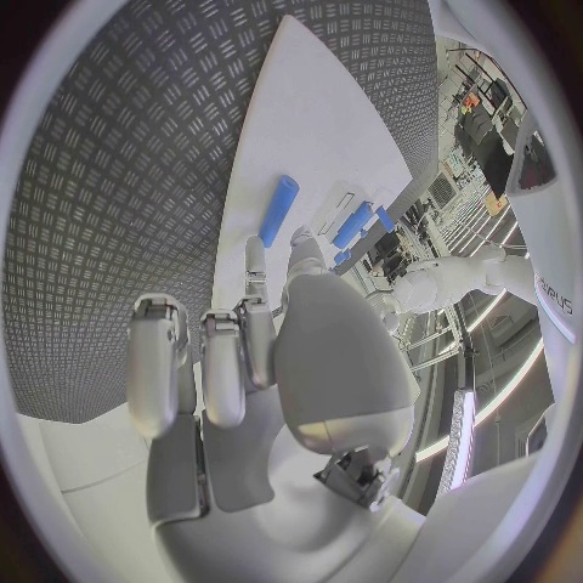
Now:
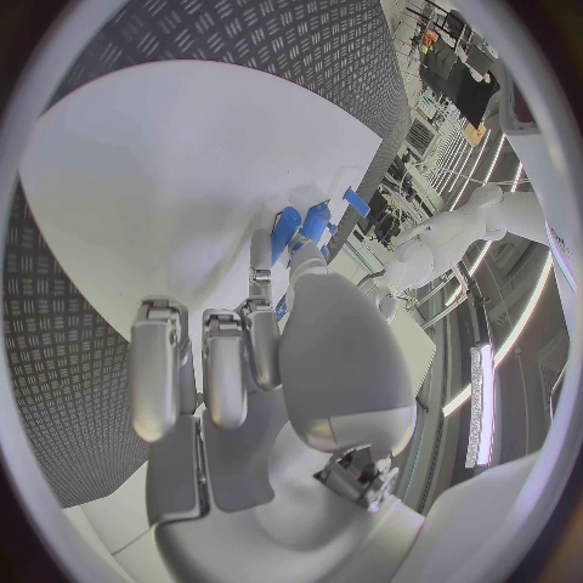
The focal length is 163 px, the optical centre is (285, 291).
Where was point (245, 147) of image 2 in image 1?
[349, 139]
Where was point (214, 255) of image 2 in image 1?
[303, 197]
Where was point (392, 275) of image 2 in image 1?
[400, 294]
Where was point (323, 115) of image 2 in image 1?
[386, 143]
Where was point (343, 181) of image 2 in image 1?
[379, 197]
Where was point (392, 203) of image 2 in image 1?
[404, 244]
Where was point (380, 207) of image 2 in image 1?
[392, 244]
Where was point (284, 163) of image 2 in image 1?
[359, 162]
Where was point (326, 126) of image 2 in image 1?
[384, 151]
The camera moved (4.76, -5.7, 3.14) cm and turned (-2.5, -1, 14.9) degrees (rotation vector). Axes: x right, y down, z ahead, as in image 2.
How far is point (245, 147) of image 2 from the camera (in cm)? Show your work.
Same point in image 1: (349, 139)
Lens distortion: too large to triangulate
Estimated depth: about 7.1 cm
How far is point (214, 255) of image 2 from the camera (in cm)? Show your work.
Same point in image 1: (303, 197)
Lens distortion: too large to triangulate
Estimated depth: about 10.4 cm
